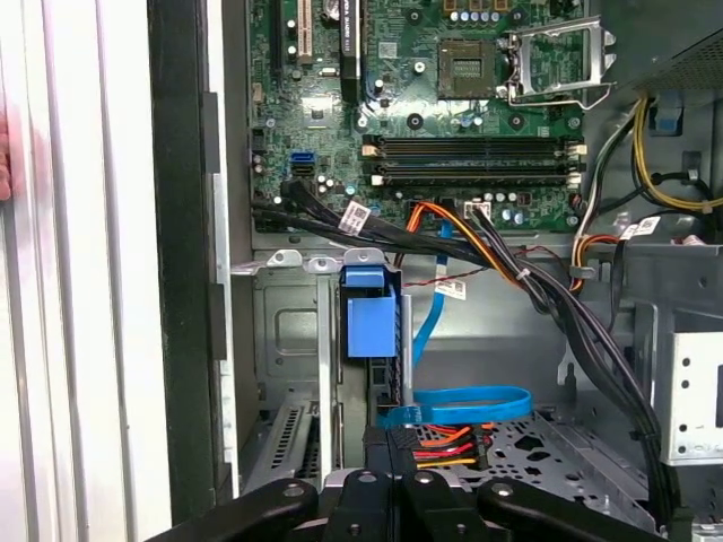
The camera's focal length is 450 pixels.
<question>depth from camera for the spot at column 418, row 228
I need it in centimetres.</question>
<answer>32.4</answer>
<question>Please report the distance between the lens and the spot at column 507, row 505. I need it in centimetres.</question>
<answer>10.5</answer>
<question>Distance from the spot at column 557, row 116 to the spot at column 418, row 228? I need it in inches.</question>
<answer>5.2</answer>
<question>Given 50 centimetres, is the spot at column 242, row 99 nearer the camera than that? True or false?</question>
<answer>True</answer>
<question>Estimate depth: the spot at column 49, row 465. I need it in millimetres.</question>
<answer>362</answer>
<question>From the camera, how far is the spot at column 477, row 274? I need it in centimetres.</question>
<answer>35.7</answer>
